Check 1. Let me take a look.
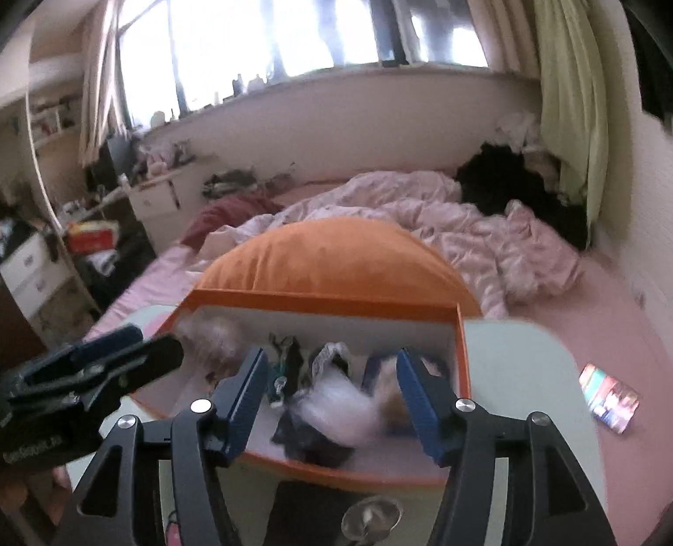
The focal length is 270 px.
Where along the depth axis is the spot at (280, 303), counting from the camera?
0.220 metres.
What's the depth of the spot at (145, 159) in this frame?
1.373 metres.
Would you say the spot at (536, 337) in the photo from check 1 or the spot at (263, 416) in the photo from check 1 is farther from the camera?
The spot at (536, 337) in the photo from check 1.
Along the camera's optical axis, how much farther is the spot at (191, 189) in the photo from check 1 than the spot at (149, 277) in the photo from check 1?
0.410 metres.
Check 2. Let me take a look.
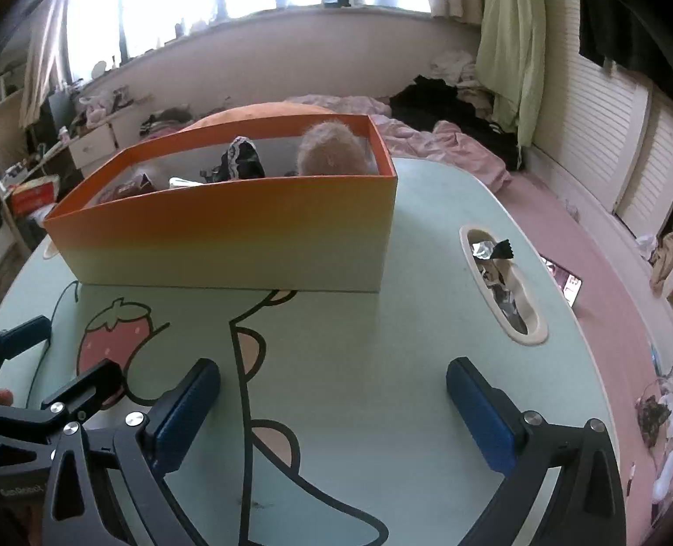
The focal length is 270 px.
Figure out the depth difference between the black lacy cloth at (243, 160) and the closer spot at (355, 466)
0.091 metres.
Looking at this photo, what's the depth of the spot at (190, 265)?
0.139 metres.
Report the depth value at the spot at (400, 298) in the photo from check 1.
0.278 metres.
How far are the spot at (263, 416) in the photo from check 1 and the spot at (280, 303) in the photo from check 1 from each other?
0.094 metres.
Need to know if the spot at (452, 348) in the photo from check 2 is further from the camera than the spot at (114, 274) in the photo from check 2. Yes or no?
No.
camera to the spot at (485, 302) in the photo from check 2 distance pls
0.142 metres.
